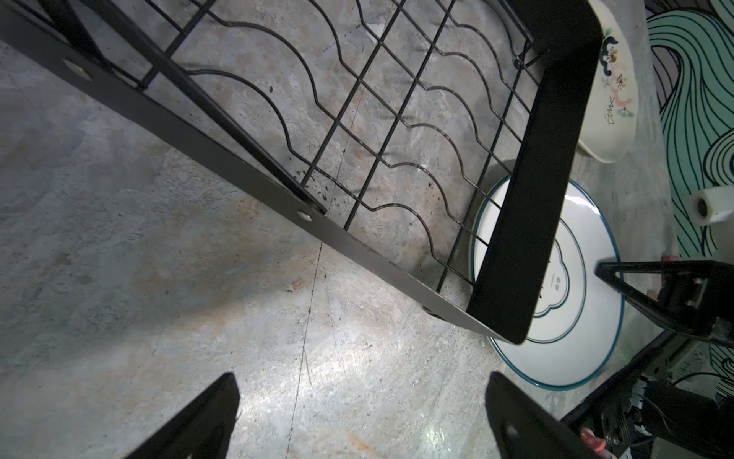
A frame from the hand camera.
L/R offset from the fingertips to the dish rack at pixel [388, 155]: 2.4 cm right.
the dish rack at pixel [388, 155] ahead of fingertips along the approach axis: 14.9 cm.
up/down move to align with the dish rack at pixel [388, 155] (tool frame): 4.9 cm up.
